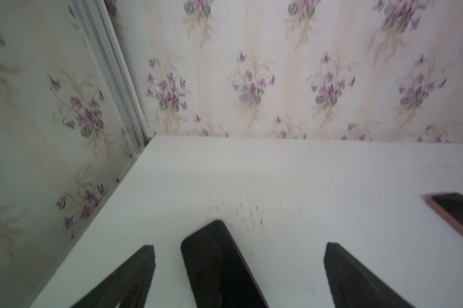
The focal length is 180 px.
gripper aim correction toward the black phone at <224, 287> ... 0.9 in to the left, 6.3 in down
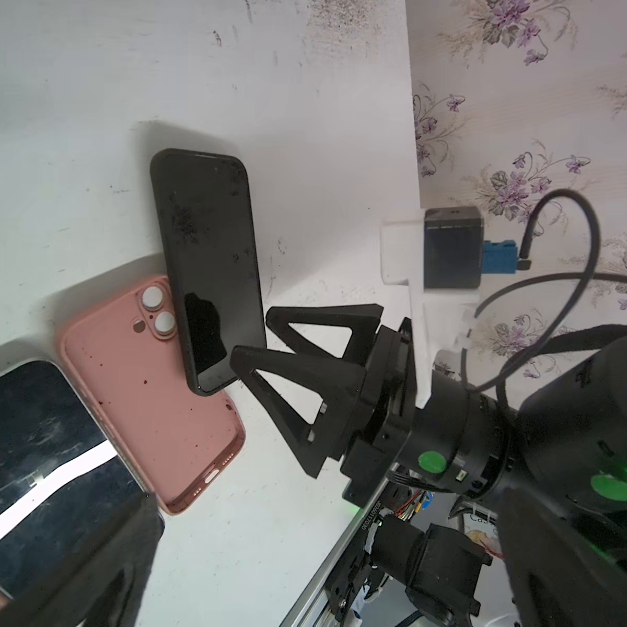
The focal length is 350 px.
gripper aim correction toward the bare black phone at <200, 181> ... 3.5 in to the left, 2.1 in up
